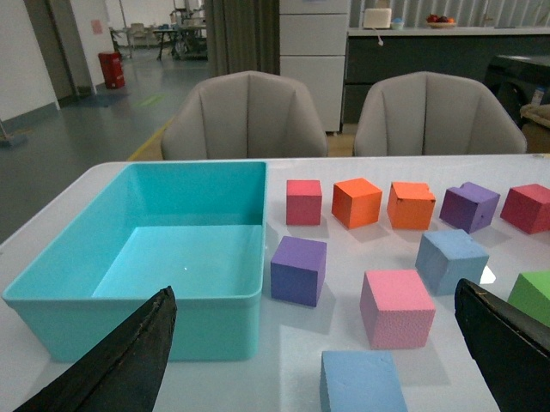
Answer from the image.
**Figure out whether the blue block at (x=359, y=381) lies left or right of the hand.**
That's right.

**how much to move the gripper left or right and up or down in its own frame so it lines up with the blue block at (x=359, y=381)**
Move 6.0 centimetres right and 18.8 centimetres down.

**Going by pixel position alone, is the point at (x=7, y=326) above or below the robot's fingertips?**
The point at (x=7, y=326) appears below the robot's fingertips in the picture.

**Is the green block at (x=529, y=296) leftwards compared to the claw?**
nope

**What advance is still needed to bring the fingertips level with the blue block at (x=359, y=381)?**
Something like 9.2 centimetres.

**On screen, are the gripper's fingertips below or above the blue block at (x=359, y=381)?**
In the photo, the gripper's fingertips are above the blue block at (x=359, y=381).

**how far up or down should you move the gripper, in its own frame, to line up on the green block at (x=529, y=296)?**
It's 19.9 centimetres down in the gripper's frame.

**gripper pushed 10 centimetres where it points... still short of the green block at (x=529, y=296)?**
yep

